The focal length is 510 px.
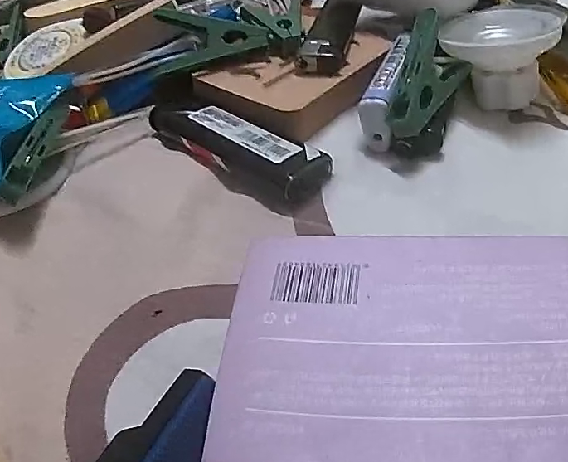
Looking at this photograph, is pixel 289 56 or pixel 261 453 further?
pixel 289 56

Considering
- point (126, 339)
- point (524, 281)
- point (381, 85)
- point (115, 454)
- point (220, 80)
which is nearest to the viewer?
point (115, 454)

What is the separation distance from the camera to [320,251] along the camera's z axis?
0.13 meters

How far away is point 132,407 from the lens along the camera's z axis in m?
0.12

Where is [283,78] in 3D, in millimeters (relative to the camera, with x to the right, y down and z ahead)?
(-2, -60, 200)

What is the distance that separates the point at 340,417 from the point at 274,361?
0.02 meters

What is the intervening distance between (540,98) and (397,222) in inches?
3.89

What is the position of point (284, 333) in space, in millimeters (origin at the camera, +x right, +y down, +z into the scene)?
(0, 24, 120)

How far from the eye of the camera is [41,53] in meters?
0.24

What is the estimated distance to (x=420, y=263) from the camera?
12.4 centimetres

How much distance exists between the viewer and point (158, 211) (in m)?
0.17

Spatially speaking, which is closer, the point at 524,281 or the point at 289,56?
the point at 524,281

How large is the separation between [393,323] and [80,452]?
0.277ft

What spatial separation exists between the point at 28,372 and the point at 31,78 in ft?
0.42

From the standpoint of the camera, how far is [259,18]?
0.728ft

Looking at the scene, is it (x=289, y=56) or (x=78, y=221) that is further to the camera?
(x=289, y=56)

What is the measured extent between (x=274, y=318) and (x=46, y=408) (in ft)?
0.23

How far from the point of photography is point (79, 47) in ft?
0.72

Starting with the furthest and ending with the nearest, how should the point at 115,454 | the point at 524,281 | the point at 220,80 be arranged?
1. the point at 220,80
2. the point at 524,281
3. the point at 115,454

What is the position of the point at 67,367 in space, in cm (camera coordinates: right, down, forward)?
(-6.2, 3.7, 13.1)

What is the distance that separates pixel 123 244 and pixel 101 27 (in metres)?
0.14

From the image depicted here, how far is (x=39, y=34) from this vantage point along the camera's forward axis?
251 millimetres

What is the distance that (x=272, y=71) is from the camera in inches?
7.99
